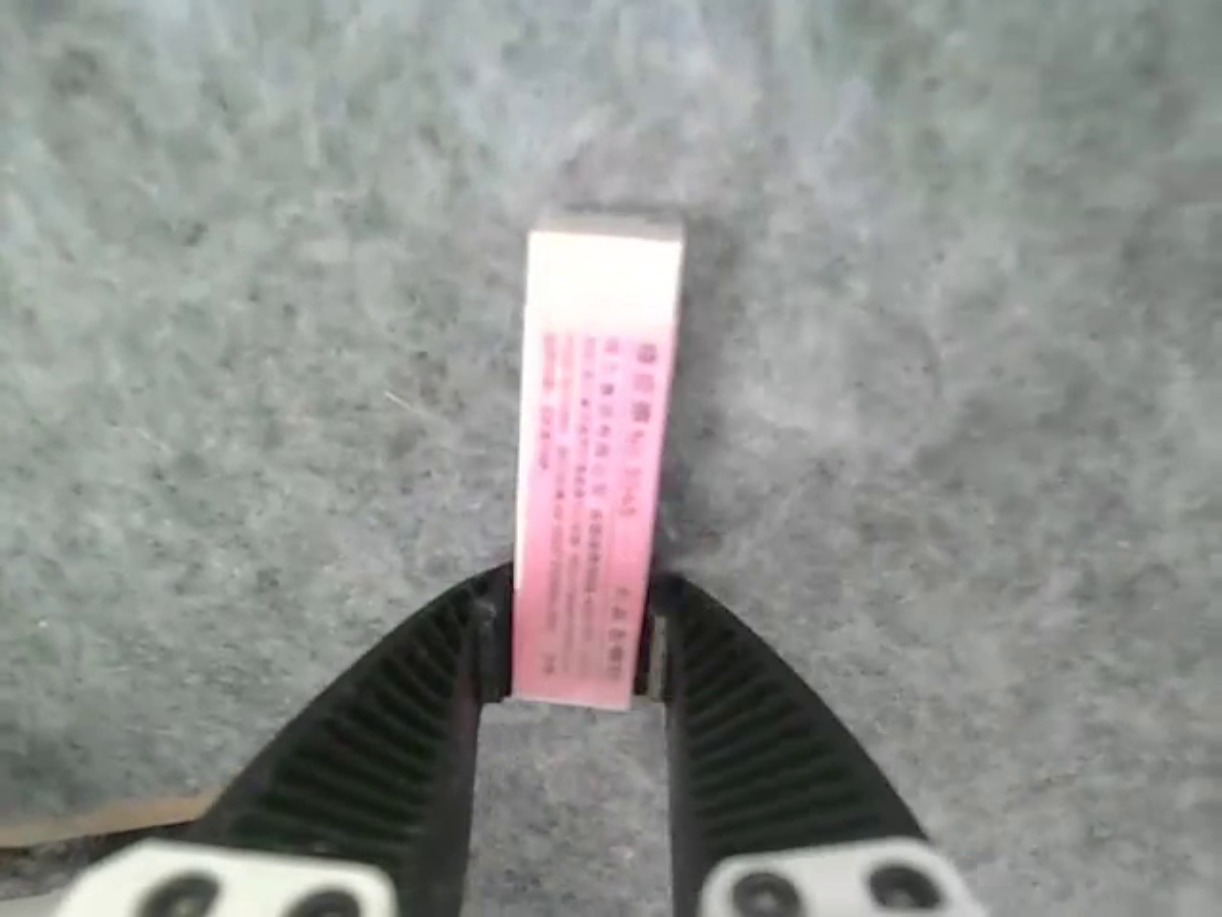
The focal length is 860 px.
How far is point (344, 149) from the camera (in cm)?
9.9
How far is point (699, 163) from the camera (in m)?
0.099
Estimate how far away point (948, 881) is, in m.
0.074
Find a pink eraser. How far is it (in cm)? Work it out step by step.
Pixel: (598, 419)
Endpoints: (519, 456), (659, 466)
Size in pixels = √((659 − 519)² + (466 − 456)²) = 140 px
Physical size ≈ 1.7 cm
Depth = focal length × physical size ÷ size in pixels = 860 × 1.7 ÷ 140 = 10.4 cm
